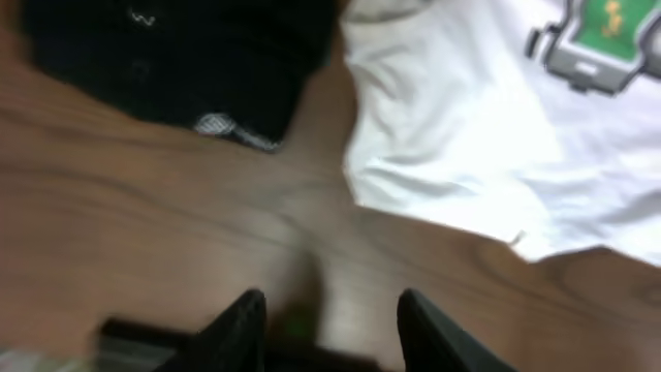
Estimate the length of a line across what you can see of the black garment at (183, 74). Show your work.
Real size ~ 19.9 cm
Edge pixels: (51, 74), (309, 74)
Size in pixels = 309 - 51 = 258 px
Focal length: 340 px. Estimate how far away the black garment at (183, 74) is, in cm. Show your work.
Distance from the camera = focal length * real size / size in pixels = 340 * 19.9 / 258 = 26.2 cm
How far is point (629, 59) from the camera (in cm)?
29.2
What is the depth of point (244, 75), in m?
0.24
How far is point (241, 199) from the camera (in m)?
0.33
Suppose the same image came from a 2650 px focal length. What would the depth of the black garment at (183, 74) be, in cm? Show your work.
Distance from the camera = focal length * real size / size in pixels = 2650 * 19.9 / 258 = 204.4 cm
